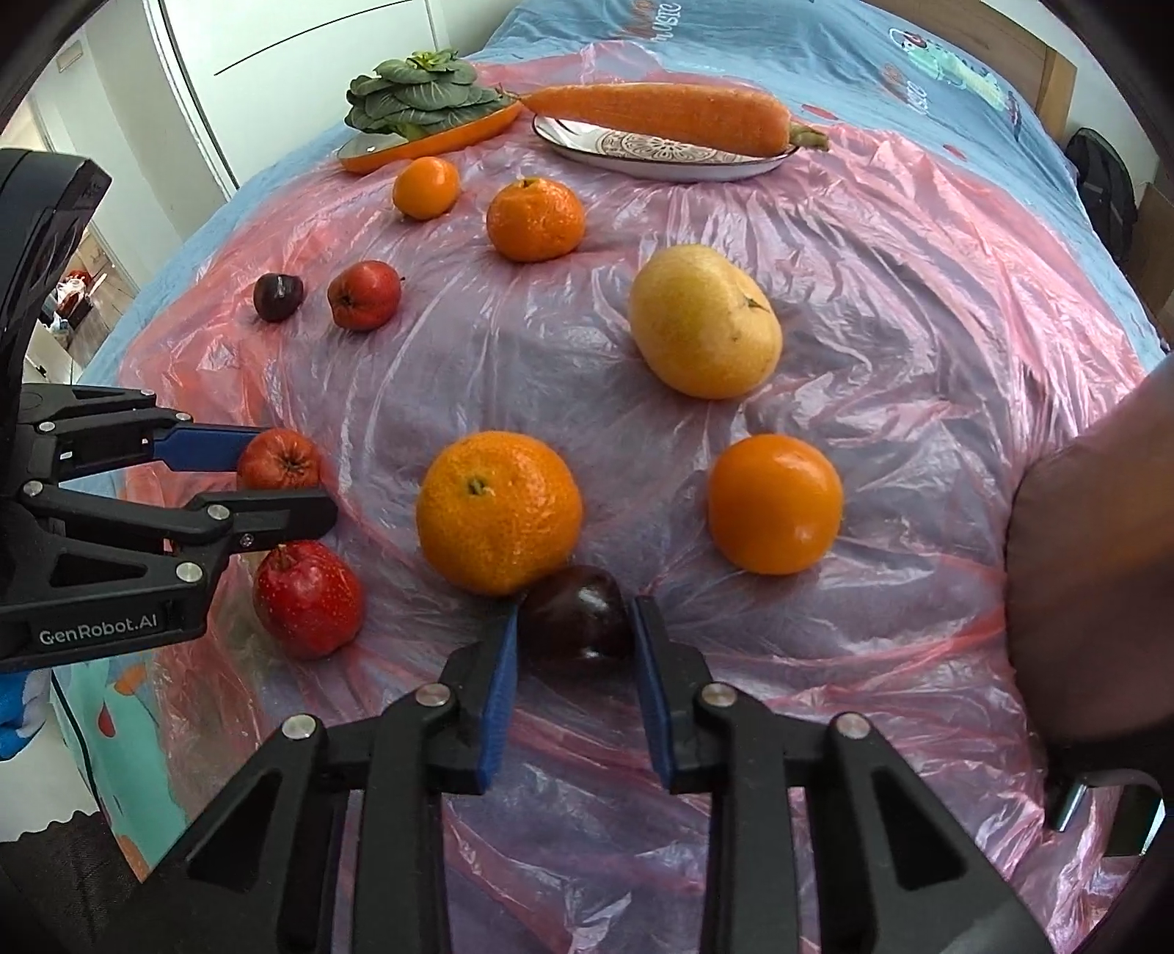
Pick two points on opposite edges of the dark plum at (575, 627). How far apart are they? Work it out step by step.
Physical span ≈ 2.7 cm
Edge pixels: (575, 566), (575, 674)
Span in the image = 674 − 566 = 108 px
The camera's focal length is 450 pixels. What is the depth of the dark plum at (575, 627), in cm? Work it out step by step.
Depth = focal length × physical span ÷ span in the image = 450 × 2.7 ÷ 108 = 11.2 cm
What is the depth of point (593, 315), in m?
0.16
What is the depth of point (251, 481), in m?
0.13
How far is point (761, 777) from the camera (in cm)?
5.4
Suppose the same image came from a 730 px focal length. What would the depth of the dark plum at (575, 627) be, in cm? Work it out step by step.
Depth = focal length × physical span ÷ span in the image = 730 × 2.7 ÷ 108 = 18.3 cm
